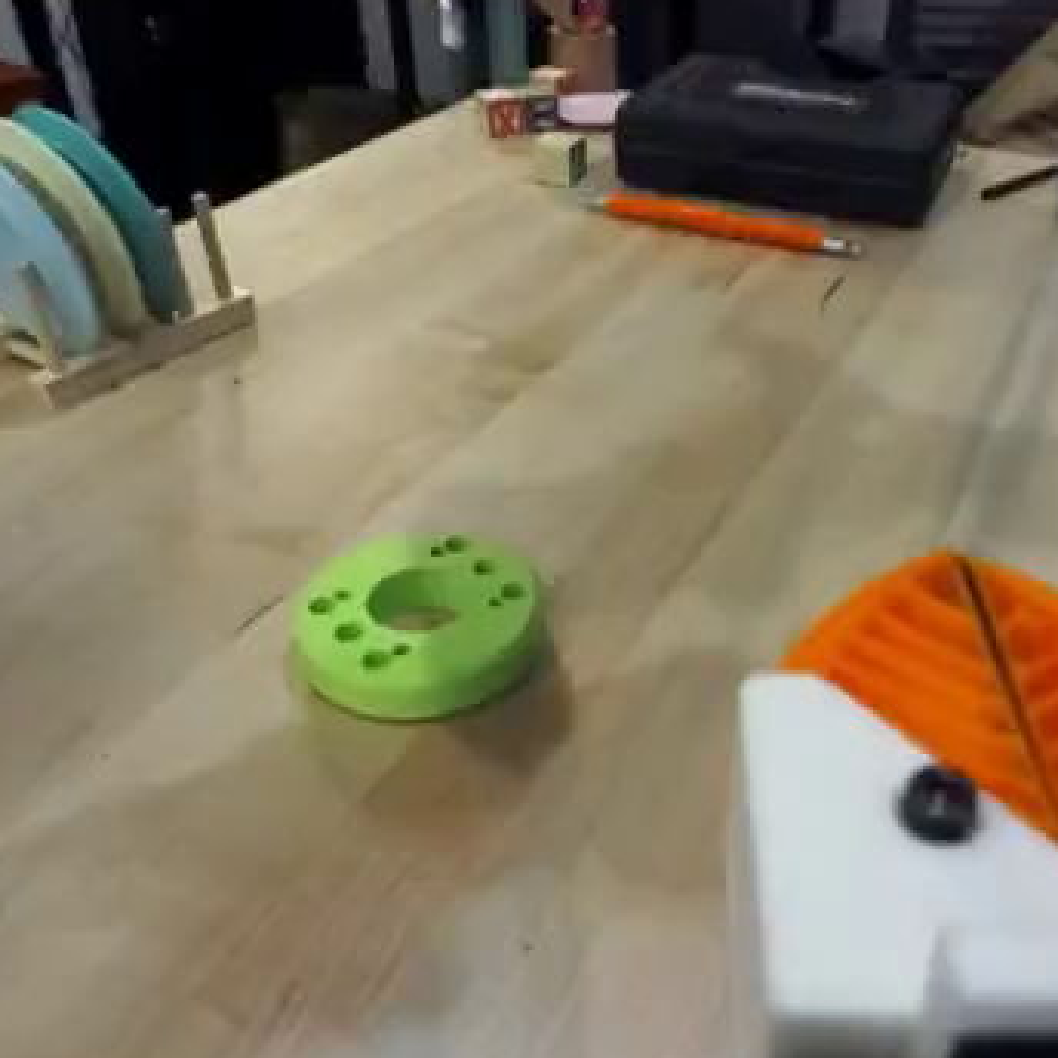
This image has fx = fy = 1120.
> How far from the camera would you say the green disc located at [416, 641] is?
Approx. 0.389 m.
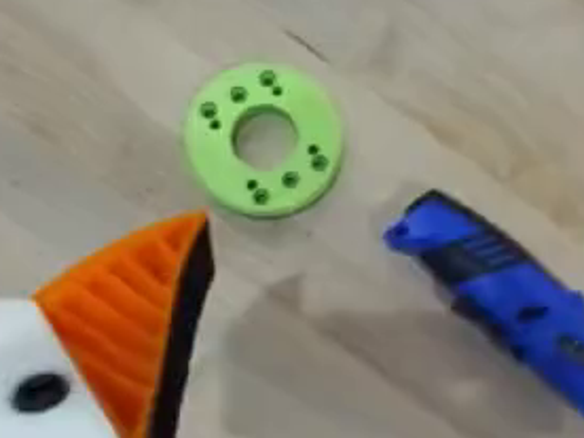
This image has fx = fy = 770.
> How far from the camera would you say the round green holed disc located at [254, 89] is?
Approx. 0.440 m.
